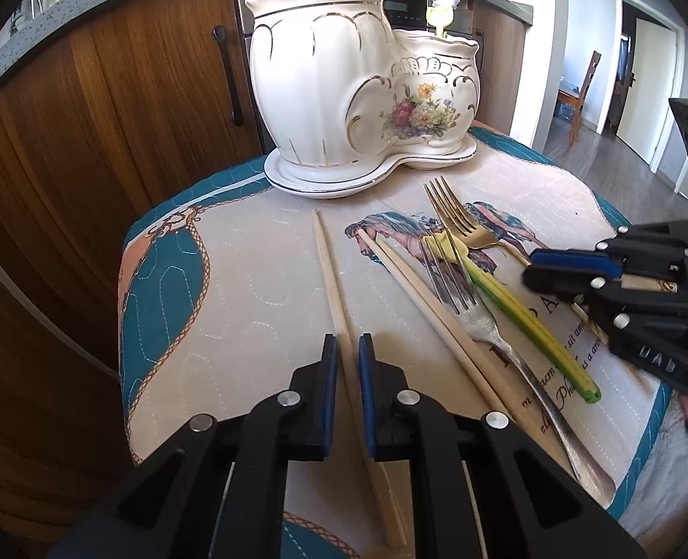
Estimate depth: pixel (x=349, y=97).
0.128 m.

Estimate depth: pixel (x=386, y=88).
0.133 m.

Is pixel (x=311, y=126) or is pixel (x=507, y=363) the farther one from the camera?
Pixel (x=311, y=126).

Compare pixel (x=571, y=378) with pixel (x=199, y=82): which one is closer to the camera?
Pixel (x=571, y=378).

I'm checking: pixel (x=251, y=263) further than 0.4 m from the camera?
No.

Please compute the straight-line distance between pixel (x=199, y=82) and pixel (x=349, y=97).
0.281 m.

